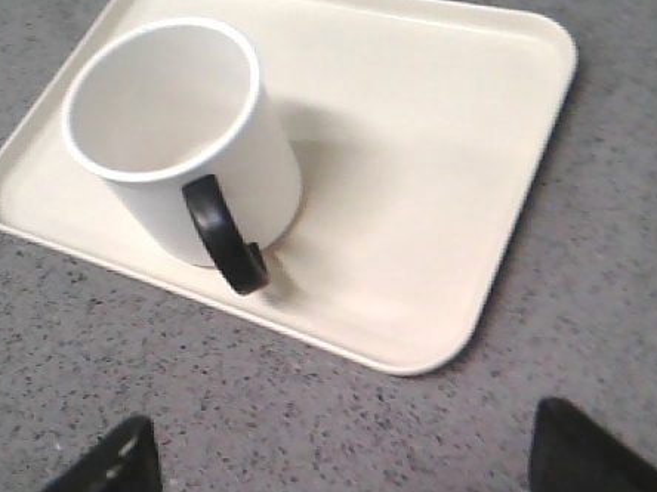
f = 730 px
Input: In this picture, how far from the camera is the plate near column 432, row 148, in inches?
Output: 15
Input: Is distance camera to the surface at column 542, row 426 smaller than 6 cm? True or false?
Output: False.
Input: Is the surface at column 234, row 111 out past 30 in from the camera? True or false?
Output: False.
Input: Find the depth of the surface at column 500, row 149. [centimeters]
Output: 38
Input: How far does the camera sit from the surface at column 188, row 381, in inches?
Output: 14
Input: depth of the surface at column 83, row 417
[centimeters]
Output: 36
